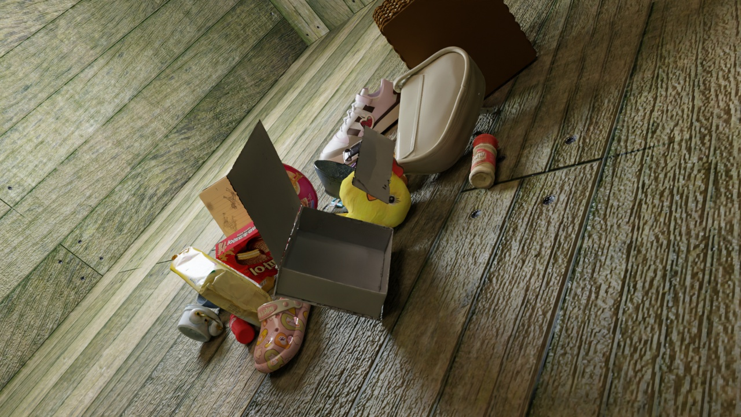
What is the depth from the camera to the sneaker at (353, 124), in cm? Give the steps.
Opposite edges: (318, 158), (398, 94)
True size parallel to the image plane ≈ 26.4 cm
Apparent size = √((398 - 318)² + (158 - 94)²) = 102 px
Focal length ≈ 530 px
Depth = focal length · true size / apparent size = 530 · 26.4 / 102 = 137.2 cm
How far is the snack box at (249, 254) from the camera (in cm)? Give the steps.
Opposite edges: (231, 234), (262, 286)
True size parallel to the image plane ≈ 12.6 cm
Apparent size = √((262 - 231)² + (286 - 234)²) = 61 px
Depth = focal length · true size / apparent size = 530 · 12.6 / 61 = 109.5 cm
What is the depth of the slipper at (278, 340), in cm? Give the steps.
Opposite edges: (286, 298), (269, 372)
True size parallel to the image plane ≈ 13.2 cm
Apparent size = √((286 - 269)² + (372 - 298)²) = 76 px
Depth = focal length · true size / apparent size = 530 · 13.2 / 76 = 92.1 cm
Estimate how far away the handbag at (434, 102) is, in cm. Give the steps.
Opposite edges: (440, 50), (439, 173)
True size parallel to the image plane ≈ 23.5 cm
Apparent size = √((440 - 439)² + (173 - 50)²) = 123 px
Depth = focal length · true size / apparent size = 530 · 23.5 / 123 = 101.3 cm
